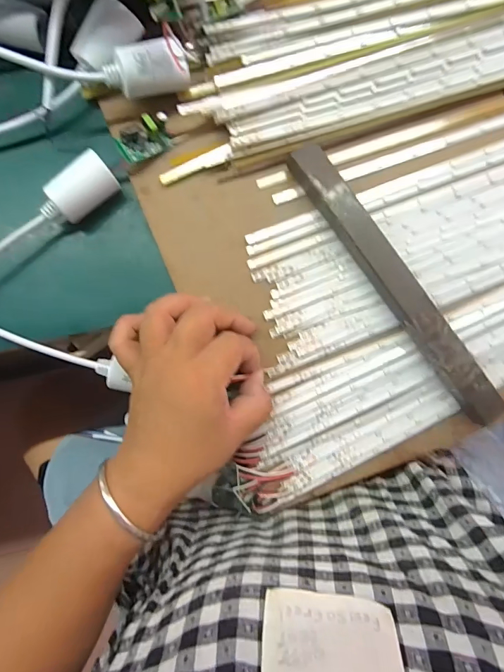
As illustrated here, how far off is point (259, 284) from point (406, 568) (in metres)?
0.190

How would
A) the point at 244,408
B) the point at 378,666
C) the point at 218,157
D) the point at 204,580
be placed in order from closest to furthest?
the point at 378,666 → the point at 204,580 → the point at 244,408 → the point at 218,157

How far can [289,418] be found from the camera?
0.275 metres

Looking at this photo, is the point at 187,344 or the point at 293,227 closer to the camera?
the point at 187,344

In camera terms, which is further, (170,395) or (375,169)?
(375,169)

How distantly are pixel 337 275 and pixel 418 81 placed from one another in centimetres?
14.2

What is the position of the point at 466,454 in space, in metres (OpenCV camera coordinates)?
(0.216, 0.122, 0.406)

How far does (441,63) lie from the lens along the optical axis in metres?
0.283

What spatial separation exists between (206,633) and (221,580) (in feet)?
0.092

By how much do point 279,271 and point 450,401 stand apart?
14.8cm

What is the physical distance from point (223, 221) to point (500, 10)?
0.751 ft

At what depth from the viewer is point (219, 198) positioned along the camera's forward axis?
280 mm

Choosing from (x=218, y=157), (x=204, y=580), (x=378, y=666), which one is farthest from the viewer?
(x=218, y=157)

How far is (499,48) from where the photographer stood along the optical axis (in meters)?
0.286

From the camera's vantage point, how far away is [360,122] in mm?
280

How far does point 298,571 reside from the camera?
0.202 metres

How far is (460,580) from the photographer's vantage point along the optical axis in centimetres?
19.5

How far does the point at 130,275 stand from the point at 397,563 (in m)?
0.245

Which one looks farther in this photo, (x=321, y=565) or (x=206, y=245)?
(x=206, y=245)

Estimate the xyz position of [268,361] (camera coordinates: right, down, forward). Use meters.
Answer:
(0.010, 0.019, 0.279)

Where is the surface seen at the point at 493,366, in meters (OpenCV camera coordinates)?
(0.165, 0.022, 0.280)

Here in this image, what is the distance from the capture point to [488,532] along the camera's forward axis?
0.227 meters

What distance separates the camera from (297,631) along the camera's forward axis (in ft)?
0.543
